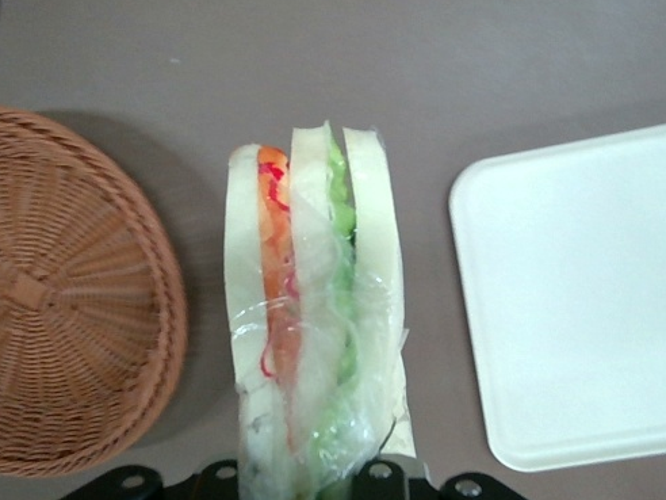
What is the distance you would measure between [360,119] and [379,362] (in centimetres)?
30.8

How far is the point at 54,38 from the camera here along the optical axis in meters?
0.42

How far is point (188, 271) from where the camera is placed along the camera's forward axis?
1.465 feet

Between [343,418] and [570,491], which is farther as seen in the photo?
[570,491]

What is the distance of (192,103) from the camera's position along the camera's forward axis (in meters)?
0.42

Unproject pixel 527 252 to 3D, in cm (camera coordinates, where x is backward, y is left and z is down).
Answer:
(-40.7, -15.4, 0.2)

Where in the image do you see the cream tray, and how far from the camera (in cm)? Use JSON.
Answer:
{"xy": [635, 294], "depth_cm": 40.2}

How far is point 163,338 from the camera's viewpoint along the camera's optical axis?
1.300 feet

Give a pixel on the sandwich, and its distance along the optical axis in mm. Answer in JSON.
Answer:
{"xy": [314, 336], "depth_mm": 127}

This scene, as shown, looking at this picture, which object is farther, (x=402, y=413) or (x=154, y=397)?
(x=154, y=397)

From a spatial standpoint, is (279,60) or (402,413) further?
(279,60)

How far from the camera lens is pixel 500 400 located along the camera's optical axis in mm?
430

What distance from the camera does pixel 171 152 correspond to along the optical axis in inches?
16.92

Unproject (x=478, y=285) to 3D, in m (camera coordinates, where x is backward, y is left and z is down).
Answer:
(-0.415, -0.117, 0.028)

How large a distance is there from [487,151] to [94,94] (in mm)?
313

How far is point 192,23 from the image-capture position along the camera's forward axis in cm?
40.9

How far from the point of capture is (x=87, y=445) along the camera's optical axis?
435mm

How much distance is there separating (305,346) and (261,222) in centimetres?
3.6

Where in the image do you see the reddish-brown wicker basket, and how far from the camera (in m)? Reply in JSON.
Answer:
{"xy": [39, 294], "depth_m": 0.448}

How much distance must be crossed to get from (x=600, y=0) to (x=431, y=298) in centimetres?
25.5
